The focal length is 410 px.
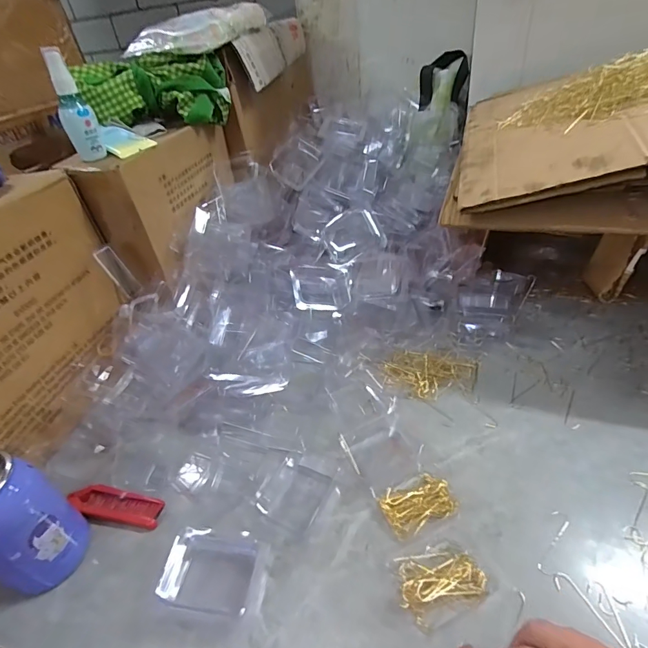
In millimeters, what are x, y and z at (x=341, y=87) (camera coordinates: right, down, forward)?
(42, -561, 969)

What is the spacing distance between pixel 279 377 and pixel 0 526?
29.9cm

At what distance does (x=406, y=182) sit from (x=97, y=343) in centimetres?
56.0

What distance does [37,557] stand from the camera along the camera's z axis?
0.356m

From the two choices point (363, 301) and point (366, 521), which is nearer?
point (366, 521)

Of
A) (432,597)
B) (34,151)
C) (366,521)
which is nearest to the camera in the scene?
(432,597)

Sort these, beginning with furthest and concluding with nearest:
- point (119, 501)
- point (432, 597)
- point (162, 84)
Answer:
point (162, 84), point (119, 501), point (432, 597)

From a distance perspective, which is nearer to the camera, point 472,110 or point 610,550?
point 610,550

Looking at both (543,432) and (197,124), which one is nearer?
(543,432)

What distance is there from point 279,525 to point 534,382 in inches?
13.84

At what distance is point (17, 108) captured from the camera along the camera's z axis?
2.079 feet

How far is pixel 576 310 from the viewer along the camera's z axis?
2.026 feet

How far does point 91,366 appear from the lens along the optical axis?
1.780ft

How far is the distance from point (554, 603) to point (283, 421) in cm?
30.8

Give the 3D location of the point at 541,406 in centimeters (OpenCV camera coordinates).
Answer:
(25.8, 9.8, 48.4)

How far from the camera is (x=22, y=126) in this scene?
0.650m

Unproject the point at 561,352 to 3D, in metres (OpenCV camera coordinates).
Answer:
(0.318, 0.039, 0.548)

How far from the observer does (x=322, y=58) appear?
3.103 ft

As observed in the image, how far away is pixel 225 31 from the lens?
1.995 feet

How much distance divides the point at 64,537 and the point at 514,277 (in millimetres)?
633

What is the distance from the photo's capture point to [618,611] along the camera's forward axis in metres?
0.320

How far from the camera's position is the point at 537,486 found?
407 millimetres

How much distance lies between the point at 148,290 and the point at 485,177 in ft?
1.498
